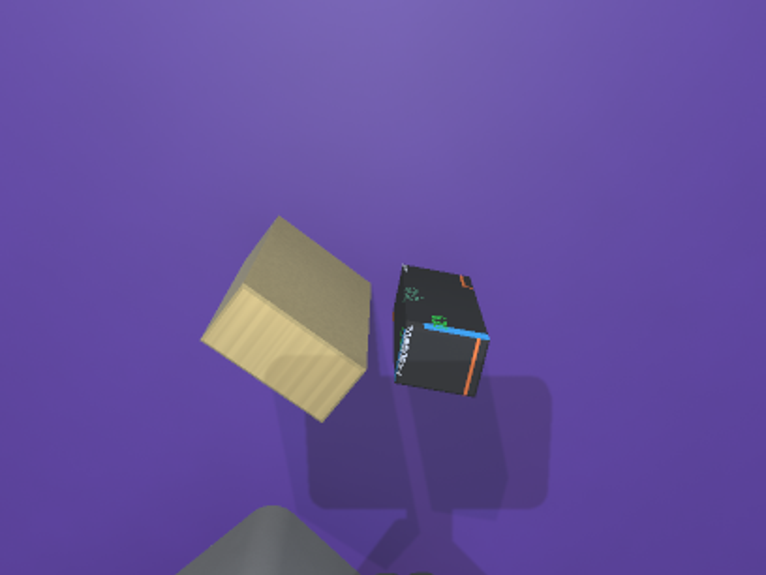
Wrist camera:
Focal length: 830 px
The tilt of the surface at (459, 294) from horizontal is 90°.
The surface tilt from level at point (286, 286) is 90°.
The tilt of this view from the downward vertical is 18°.
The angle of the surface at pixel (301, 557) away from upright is 0°.
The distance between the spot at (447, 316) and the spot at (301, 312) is 0.044 metres.
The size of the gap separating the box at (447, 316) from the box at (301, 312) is 0.009 metres.
